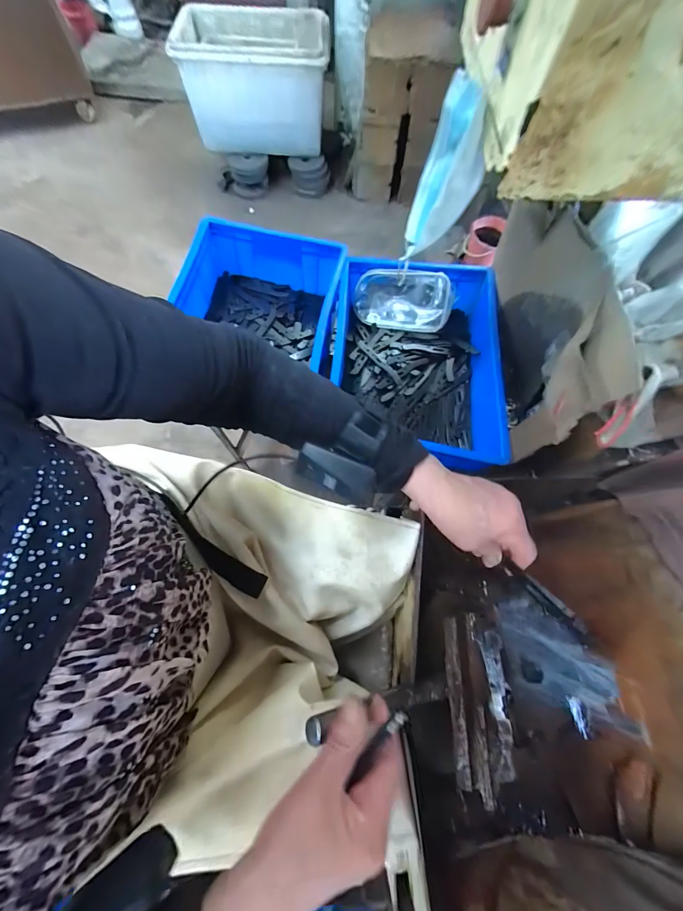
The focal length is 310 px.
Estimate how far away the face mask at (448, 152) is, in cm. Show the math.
Edges: (464, 69), (406, 259)
Real size ≈ 24.4 cm
Apparent size = √((464 − 406)² + (259 − 69)²) = 199 px
Distance = focal length × real size / apparent size = 310 × 24.4 / 199 = 38.0 cm
